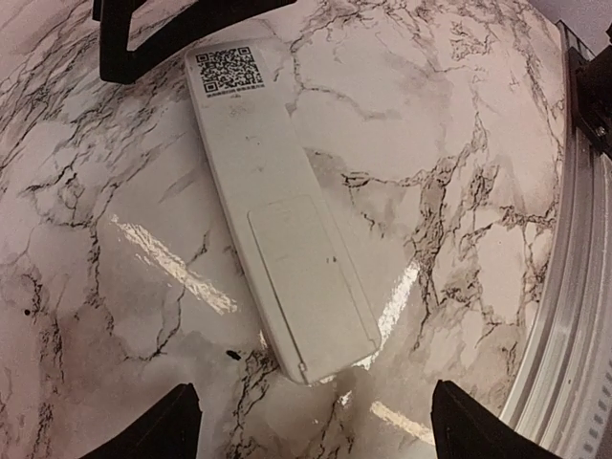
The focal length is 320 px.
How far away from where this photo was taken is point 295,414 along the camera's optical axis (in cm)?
11.1

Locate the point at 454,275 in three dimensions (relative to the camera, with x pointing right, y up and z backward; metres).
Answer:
(0.068, -0.019, -0.144)

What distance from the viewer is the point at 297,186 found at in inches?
4.54

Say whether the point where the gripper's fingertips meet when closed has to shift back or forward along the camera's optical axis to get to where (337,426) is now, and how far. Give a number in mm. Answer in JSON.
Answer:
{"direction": "forward", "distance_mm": 19}

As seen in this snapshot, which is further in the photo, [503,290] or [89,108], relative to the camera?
[503,290]

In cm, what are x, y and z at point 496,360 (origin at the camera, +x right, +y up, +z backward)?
(9.3, -6.3, -13.6)

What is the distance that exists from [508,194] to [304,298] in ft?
0.48

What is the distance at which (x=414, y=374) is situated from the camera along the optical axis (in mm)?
126

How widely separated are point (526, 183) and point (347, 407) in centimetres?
17.5

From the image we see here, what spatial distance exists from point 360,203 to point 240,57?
0.09 metres

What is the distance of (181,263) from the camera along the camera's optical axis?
0.389 ft

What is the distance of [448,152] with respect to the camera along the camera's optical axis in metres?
0.17

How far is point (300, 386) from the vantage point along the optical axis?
0.376 feet

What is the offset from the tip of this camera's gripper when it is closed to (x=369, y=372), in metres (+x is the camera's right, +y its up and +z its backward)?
(0.022, -0.002, -0.029)

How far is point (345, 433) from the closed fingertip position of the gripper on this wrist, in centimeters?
3.4

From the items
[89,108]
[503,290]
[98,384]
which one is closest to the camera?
[98,384]

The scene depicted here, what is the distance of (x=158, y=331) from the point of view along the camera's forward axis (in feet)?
0.36

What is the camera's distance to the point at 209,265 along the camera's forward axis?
121 millimetres

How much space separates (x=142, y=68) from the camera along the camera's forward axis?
10.3cm

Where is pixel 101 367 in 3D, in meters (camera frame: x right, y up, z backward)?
(-0.081, -0.050, -0.099)

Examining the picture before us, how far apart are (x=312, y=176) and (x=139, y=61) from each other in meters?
0.08

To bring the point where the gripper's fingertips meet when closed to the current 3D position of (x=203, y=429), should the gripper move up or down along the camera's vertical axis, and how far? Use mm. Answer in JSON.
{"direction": "down", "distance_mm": 19}

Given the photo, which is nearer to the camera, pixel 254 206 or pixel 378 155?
pixel 254 206

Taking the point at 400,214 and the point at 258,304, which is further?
the point at 400,214

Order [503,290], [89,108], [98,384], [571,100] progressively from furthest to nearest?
[571,100]
[503,290]
[89,108]
[98,384]

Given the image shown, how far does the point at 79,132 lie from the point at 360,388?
0.17 m

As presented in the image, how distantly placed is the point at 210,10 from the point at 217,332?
118 mm
